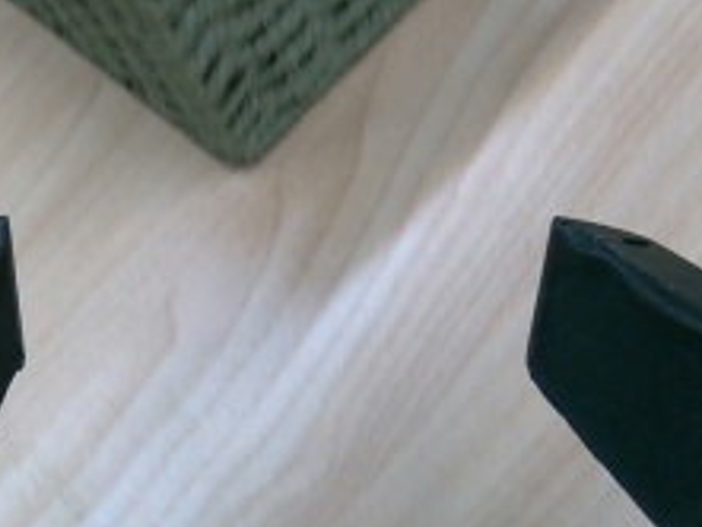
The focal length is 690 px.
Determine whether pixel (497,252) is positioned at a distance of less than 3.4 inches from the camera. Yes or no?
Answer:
No.
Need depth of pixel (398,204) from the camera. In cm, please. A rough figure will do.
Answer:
22 centimeters.
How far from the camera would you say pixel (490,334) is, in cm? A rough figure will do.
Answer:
19 centimeters.
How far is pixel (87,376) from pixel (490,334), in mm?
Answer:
122 millimeters.
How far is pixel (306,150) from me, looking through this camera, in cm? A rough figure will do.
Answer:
23 centimeters.
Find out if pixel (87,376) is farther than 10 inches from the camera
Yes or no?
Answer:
No.
